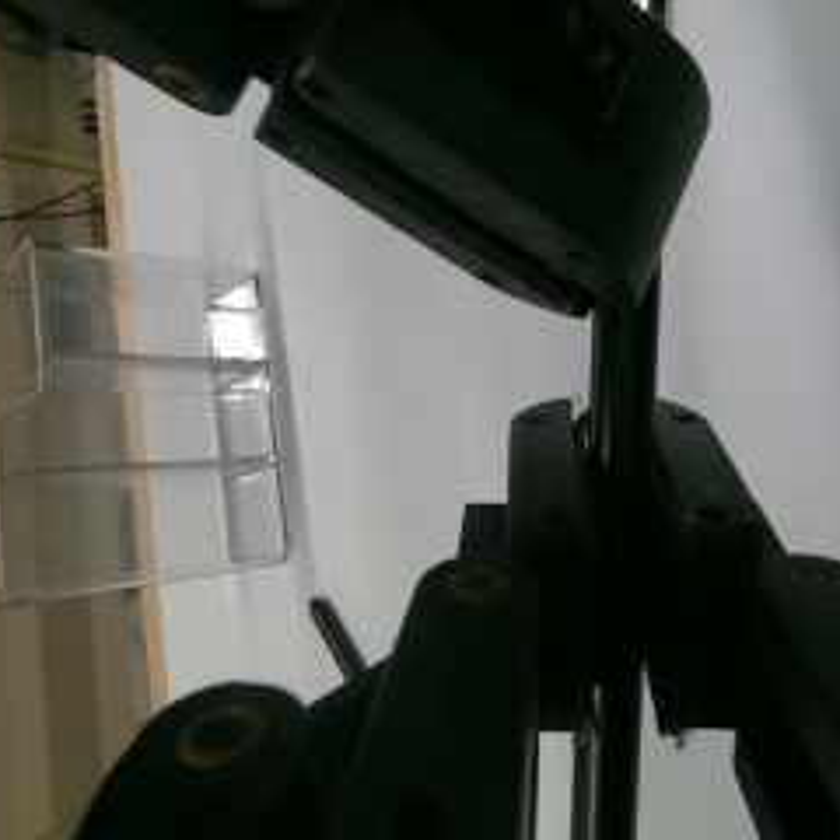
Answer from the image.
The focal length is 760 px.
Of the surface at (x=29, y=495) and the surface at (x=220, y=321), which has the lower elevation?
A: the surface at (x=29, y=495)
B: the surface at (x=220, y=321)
B: the surface at (x=220, y=321)
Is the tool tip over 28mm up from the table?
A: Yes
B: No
A: Yes
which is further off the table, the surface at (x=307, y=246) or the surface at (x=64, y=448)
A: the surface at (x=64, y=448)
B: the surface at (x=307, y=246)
A: the surface at (x=64, y=448)
